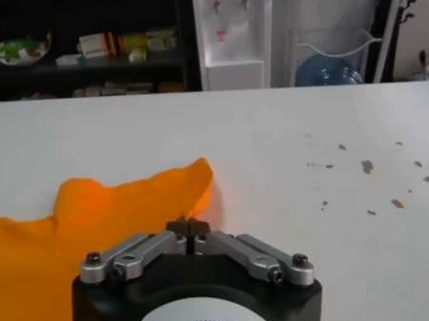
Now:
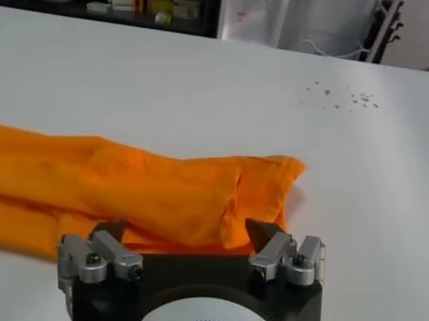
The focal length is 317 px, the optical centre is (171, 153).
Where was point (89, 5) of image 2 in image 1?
[58, 60]
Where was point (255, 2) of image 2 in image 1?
[233, 15]
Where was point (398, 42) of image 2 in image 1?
[411, 20]
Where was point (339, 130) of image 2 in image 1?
[428, 279]
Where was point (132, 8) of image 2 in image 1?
[105, 52]
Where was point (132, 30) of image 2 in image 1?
[53, 107]
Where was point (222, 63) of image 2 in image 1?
[177, 139]
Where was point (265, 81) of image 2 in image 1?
[249, 164]
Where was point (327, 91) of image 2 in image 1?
[366, 164]
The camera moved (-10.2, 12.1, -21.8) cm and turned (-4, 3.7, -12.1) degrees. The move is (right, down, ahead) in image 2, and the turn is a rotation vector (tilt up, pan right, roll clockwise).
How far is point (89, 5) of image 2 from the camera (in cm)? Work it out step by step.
Same point in image 1: (58, 60)
Lens distortion: small
Without the rotation = (58, 60) rotated by (4, -3.7, 12.1) degrees = (57, 8)
Parallax in x = 57 - 89 = -32 px
Pixels from centre = 57 - 171 = -114 px
Depth = (focal length · move right - pixels from centre · move ahead) / parallax = (317 · (-10.2) - (-114) · (-21.8)) / (-32) = (-3233.4 - 2485.2) / (-32) = -5718.6 / (-32) = 178.7 cm
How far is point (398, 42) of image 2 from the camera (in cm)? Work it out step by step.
Same point in image 1: (411, 20)
Lens distortion: small
Without the rotation = (411, 20) rotated by (4, -3.7, 12.1) degrees = (410, 51)
Parallax in x = 410 - 398 = 12 px
Pixels from centre = 410 - 171 = 239 px
Depth = (focal length · move right - pixels from centre · move ahead) / parallax = (317 · (-10.2) - 239 · (-21.8)) / 12 = (-3233.4 - (-5210.2)) / 12 = 1976.8 / 12 = 164.7 cm
